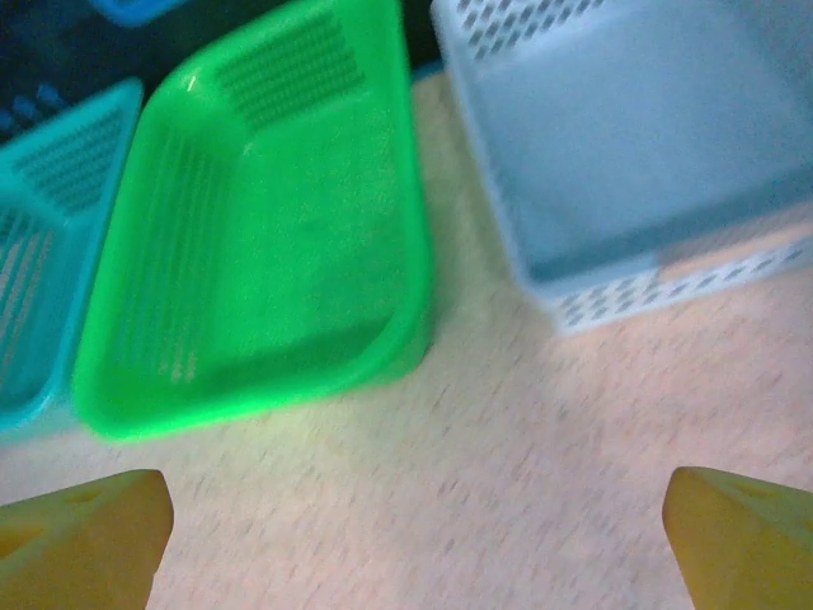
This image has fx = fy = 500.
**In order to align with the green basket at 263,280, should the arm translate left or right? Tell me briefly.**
The green basket at 263,280? left.

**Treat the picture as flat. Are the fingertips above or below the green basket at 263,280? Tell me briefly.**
In the picture, the fingertips are below the green basket at 263,280.

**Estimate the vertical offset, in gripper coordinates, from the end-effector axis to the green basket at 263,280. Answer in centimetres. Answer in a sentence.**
The gripper should go 9.9 centimeters down.

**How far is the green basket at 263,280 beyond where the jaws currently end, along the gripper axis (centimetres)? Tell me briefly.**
Approx. 33.9 centimeters.

